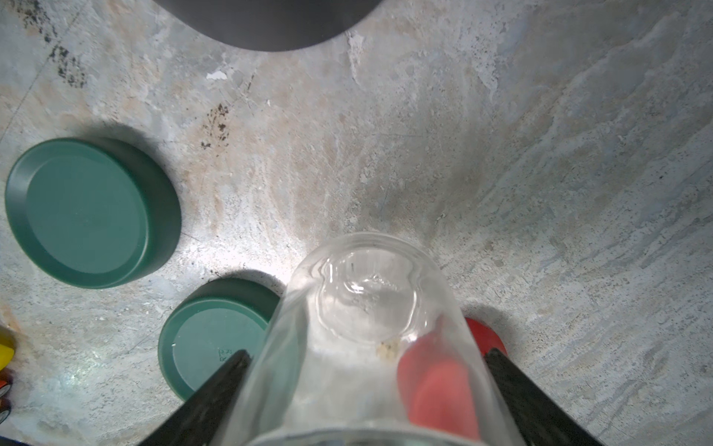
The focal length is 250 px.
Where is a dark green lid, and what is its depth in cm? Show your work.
Location: (93, 208)
Endpoints: (93, 140), (93, 287)
Apparent size = 287 - 140 = 147 px
Physical size: about 7.8 cm
Distance = focal length * physical size / apparent size = 250 * 7.8 / 147 = 13.3 cm
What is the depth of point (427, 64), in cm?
14.4
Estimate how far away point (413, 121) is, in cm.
15.0
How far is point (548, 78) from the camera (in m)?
0.147
